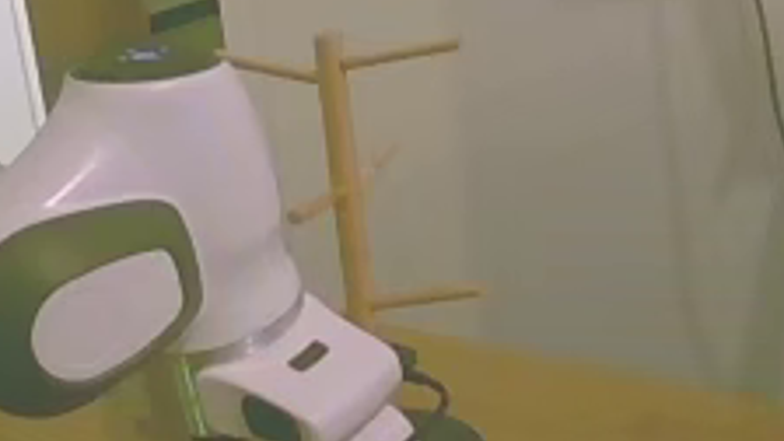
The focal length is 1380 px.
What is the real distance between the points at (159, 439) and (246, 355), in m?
0.118
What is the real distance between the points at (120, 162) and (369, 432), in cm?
16.9
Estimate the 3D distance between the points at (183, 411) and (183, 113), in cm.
14.8
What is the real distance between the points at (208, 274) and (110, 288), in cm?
6.0
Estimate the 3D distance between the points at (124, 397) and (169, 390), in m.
0.090
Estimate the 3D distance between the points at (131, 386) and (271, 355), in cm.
11.5
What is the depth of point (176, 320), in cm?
58.4
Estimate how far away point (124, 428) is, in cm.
73.5
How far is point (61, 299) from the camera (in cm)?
54.9
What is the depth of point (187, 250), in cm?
58.6
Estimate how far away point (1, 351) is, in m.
0.545
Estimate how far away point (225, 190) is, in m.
0.605
